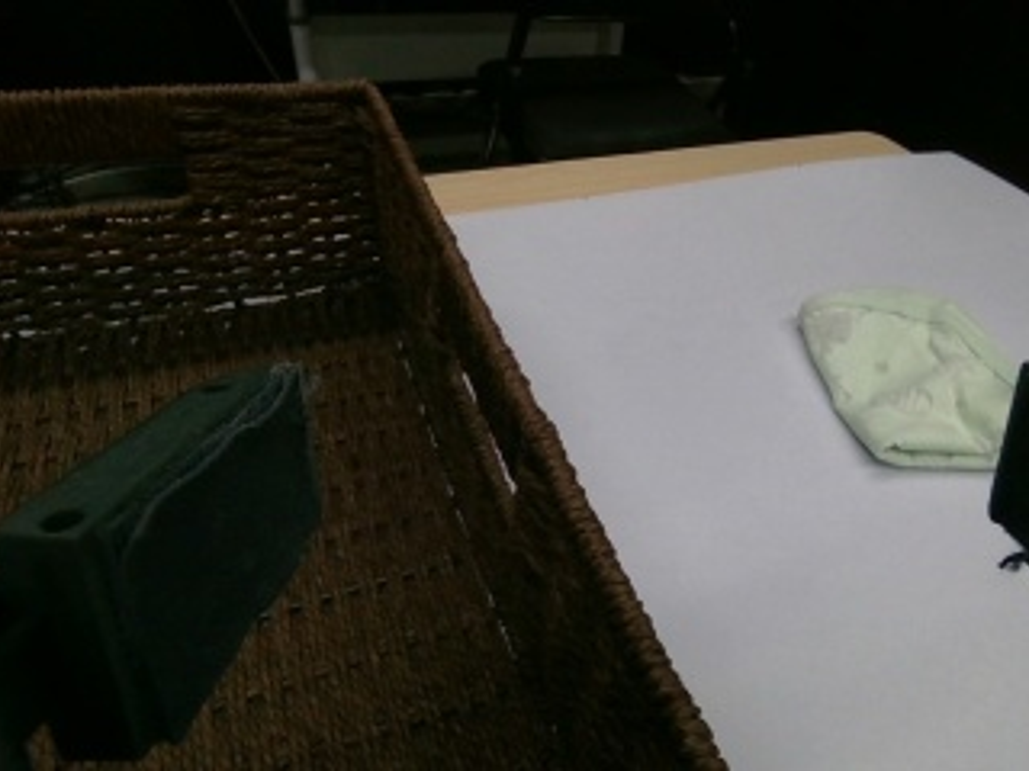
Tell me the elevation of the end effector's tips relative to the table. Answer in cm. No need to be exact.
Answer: About 17cm.
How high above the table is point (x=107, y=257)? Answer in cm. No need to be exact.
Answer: About 4cm.
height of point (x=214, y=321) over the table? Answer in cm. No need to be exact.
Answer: About 0cm.
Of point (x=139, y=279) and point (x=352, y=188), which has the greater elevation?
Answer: Point (x=352, y=188).
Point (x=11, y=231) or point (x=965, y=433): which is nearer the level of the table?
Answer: Point (x=965, y=433).
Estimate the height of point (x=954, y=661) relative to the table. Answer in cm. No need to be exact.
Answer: About 0cm.
